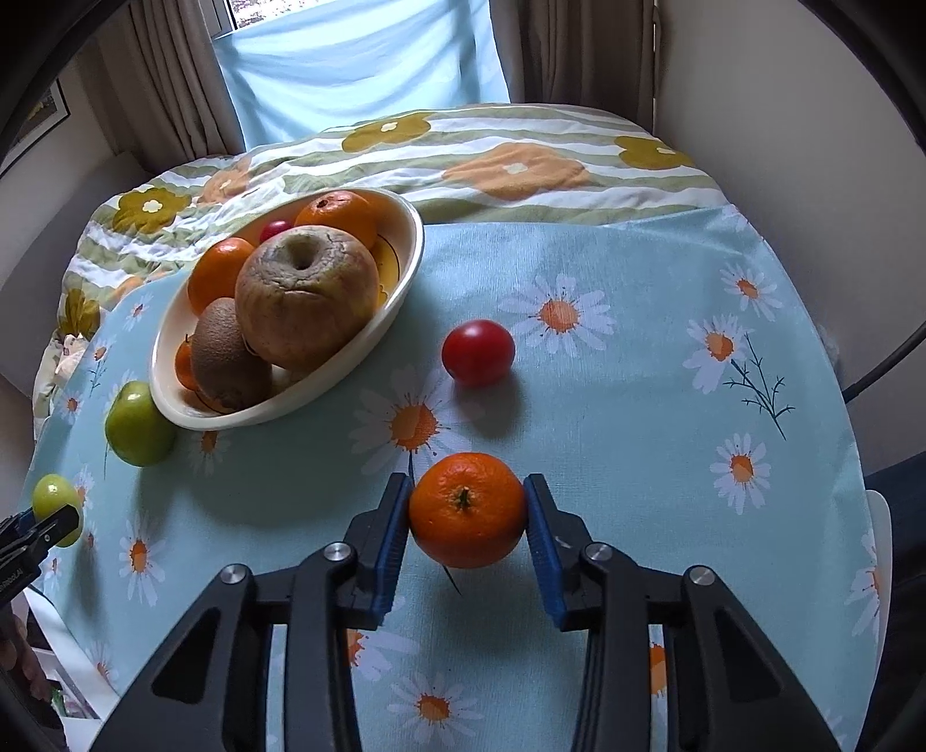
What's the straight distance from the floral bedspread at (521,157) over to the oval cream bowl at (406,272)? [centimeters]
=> I get 65.6 cm.
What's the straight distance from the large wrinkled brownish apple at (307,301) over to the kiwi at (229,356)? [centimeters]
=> I get 5.5 cm.
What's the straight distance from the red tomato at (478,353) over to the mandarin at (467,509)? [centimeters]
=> I get 7.5 cm.
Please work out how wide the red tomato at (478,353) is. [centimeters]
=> Somewhere near 3.3 cm.
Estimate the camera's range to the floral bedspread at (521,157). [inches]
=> Maybe 24.5 in.
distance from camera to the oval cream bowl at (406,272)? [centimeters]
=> I'd say 16.4 cm.
